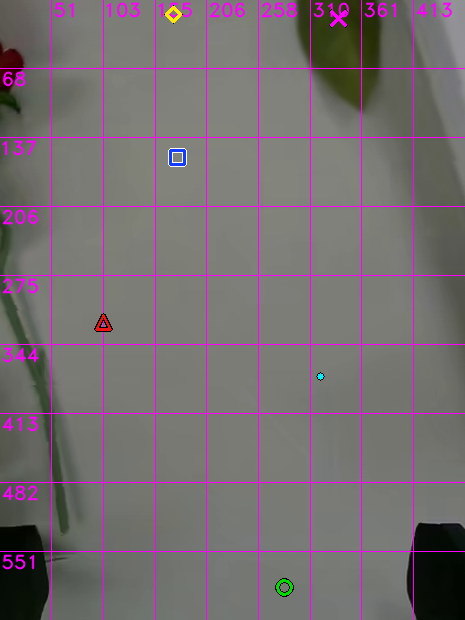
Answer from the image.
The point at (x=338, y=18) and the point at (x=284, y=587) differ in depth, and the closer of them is the point at (x=338, y=18).
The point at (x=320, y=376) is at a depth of 27.7 centimetres.
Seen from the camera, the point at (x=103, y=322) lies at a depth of 25.9 centimetres.
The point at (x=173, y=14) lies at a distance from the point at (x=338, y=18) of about 8.1 centimetres.
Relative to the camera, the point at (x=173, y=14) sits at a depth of 22.2 centimetres.
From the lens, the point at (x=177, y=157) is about 23.9 centimetres away.
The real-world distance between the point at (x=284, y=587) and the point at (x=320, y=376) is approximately 15.9 centimetres.
